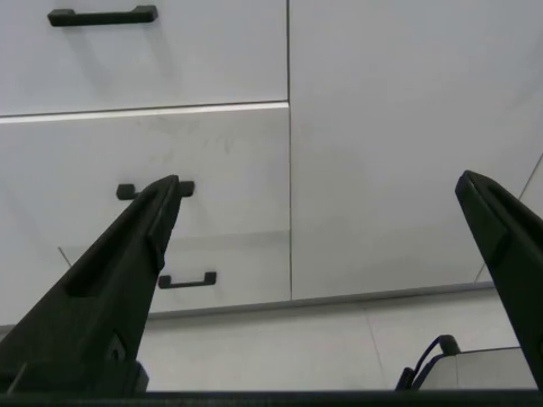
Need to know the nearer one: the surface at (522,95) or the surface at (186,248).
The surface at (522,95).
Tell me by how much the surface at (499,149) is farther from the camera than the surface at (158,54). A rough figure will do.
112 mm.
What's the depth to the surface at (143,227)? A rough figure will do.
106 mm.
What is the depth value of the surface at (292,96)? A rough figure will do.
465 mm.
